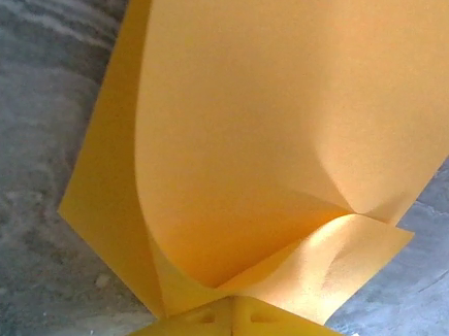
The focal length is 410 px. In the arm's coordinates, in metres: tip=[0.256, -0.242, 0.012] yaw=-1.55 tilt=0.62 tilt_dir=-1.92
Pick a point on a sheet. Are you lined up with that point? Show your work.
Sheet: pixel (300, 74)
Going straight down, the gripper lands at: (224, 315)
Gap right in the picture ≈ 0.014 m
Gap up in the picture ≈ 0.057 m
Picture right, in the arm's axes = (cos(yaw), sin(yaw)) = (cos(-1.55), sin(-1.55)) = (0.021, -1.000)
Picture up, in the arm's axes = (-sin(yaw), cos(yaw)) = (1.000, 0.021)
Move = gap right × picture right + gap up × picture up = 0.014 × (0.021, -1.000) + 0.057 × (1.000, 0.021) = (0.057, -0.013) m
Goal = tip + move = (0.256, -0.242) + (0.057, -0.013) = (0.313, -0.255) m
Length of the move = √(0.057² + (-0.013)²) = 0.058 m
Lined up (within 0.02 m)? 0.058 ≥ 0.02, so no
